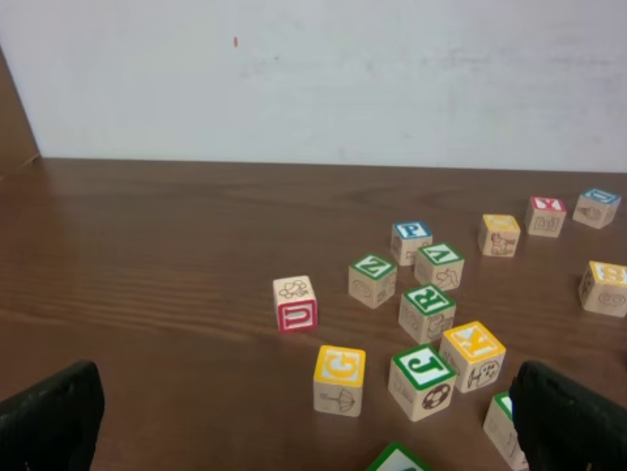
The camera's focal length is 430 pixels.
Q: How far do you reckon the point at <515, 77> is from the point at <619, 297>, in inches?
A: 12.3in.
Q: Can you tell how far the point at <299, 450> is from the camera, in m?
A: 0.251m.
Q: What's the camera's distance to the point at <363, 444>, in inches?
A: 10.0in.
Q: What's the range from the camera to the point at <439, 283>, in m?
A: 0.364m.
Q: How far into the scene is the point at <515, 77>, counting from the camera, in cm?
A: 52.9cm.
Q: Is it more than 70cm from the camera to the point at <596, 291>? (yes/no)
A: No.
